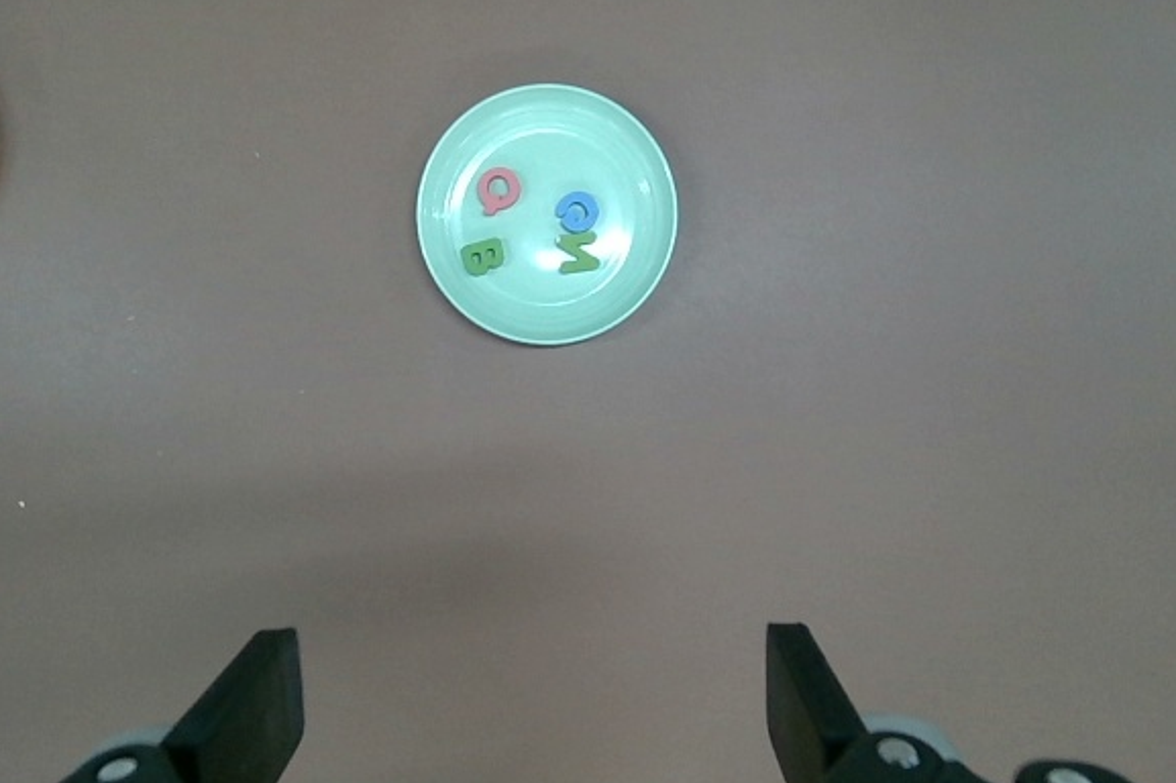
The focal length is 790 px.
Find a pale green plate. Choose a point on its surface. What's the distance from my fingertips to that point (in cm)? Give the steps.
Where the fingertips would meet: at (533, 639), depth: about 16.4 cm
Pale green plate: at (547, 194), depth: about 61.5 cm
Forward = object depth - fingertip depth = 61.5 - 16.4 = 45.1 cm
Right of the fingertips: about -1.9 cm
Down from the fingertips: about -18.2 cm
Distance = sqrt(forward^2 + right^2 + down^2) = sqrt(45.1^2 + (-1.9)^2 + (-18.2)^2) = 48.7 cm
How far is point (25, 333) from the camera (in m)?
0.620
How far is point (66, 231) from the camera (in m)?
0.620
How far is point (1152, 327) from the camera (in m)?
0.623
